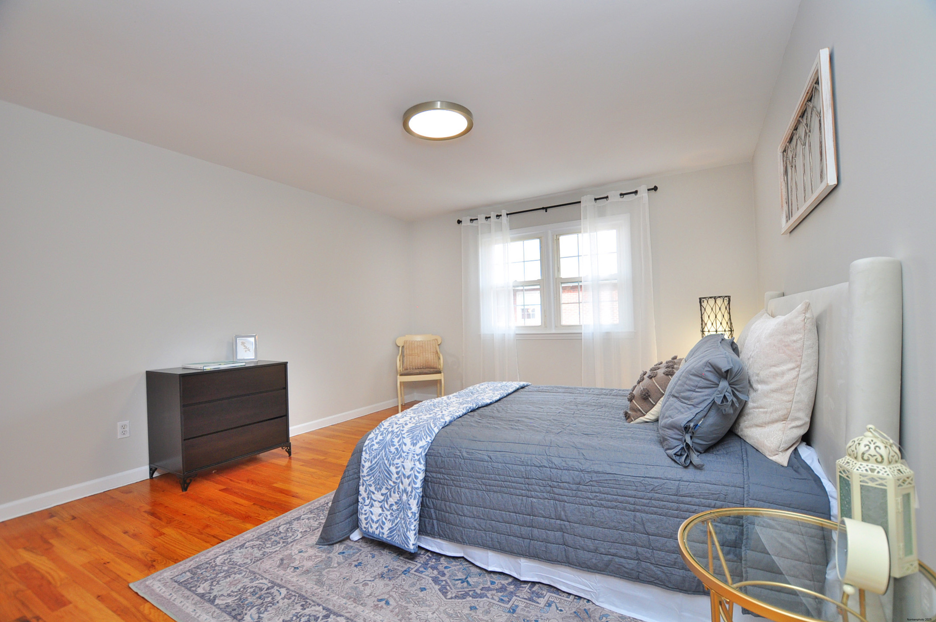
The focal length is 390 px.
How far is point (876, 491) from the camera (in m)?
0.74
